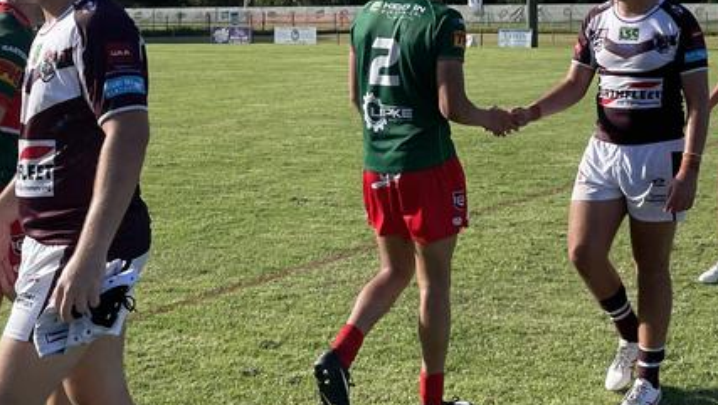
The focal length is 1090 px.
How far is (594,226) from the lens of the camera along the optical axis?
497 cm

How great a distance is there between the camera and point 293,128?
16.2 metres

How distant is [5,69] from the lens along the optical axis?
338 centimetres

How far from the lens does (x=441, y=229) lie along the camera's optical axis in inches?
180

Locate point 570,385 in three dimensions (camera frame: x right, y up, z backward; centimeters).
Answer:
(100, -87, -516)

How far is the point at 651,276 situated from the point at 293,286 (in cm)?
286

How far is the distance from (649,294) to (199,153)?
9.25m

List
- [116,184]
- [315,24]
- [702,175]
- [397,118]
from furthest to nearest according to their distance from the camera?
[315,24] > [702,175] > [397,118] > [116,184]

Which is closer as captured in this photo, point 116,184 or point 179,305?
point 116,184

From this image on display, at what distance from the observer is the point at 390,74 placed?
459cm

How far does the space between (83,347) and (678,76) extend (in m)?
2.95

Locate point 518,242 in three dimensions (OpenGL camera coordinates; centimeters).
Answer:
(123, -31, -836)

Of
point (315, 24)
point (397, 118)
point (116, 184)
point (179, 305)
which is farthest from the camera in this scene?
point (315, 24)

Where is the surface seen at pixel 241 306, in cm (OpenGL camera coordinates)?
(-71, -63, -667)

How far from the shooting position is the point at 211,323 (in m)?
6.31

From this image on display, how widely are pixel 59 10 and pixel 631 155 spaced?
277 centimetres

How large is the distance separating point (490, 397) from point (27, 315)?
2.60 meters

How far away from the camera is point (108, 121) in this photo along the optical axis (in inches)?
111

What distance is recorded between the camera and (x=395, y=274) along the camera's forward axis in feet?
15.8

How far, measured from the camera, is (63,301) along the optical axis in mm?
2803

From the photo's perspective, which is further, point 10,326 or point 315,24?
point 315,24

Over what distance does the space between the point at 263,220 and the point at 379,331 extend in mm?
3385

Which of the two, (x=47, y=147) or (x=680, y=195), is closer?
(x=47, y=147)
